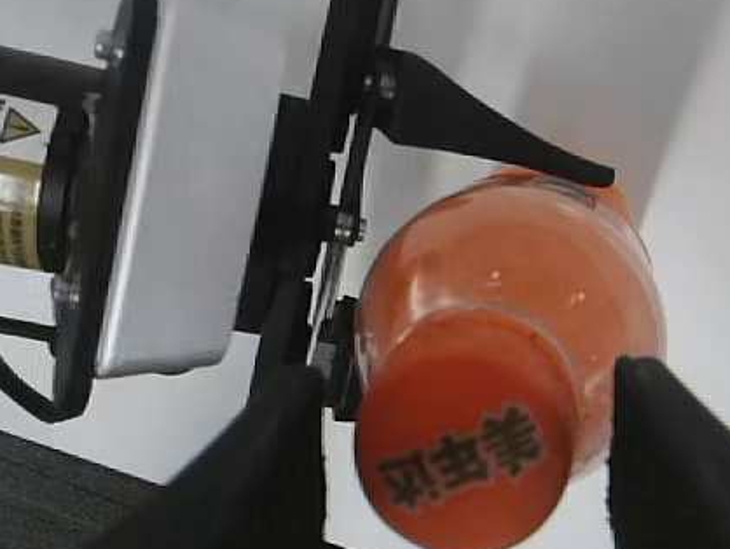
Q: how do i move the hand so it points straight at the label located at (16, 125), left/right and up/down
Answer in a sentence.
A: Centering the claw on the label located at (16, 125) means moving it 4.2 in left and 0.5 in up.
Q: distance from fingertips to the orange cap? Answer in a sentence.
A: The orange cap is located 0.4 in from the end effector's fingertips.
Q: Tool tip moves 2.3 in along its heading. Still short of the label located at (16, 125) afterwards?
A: Yep.
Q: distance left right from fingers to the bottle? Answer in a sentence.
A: The left/right displacement of the bottle relative to the tool tip is 0.1 in left.
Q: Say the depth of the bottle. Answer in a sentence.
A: The camera is separated from the bottle by 4.4 in.
